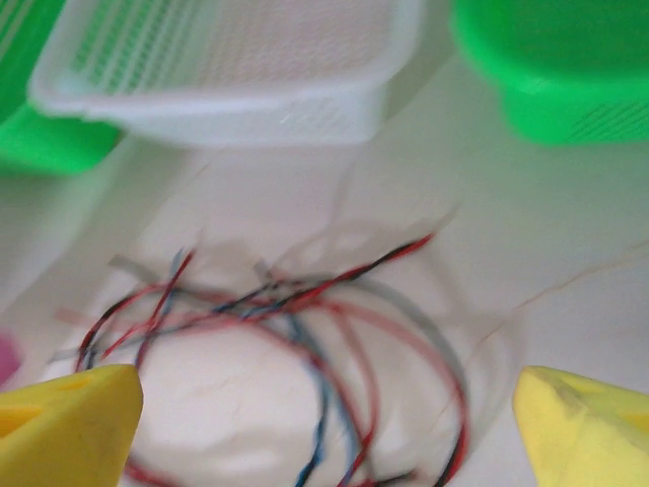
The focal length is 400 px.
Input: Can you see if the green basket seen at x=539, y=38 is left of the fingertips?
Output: nope
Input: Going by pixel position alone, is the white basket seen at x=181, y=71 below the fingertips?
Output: nope
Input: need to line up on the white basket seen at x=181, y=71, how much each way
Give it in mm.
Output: 136 left, 50 up
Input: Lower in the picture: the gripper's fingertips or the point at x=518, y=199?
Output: the gripper's fingertips
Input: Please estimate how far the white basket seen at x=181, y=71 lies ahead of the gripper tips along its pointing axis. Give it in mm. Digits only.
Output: 329
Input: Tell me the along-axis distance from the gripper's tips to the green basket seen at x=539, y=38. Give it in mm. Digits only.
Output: 259
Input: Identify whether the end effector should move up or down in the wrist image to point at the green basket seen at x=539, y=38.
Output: up
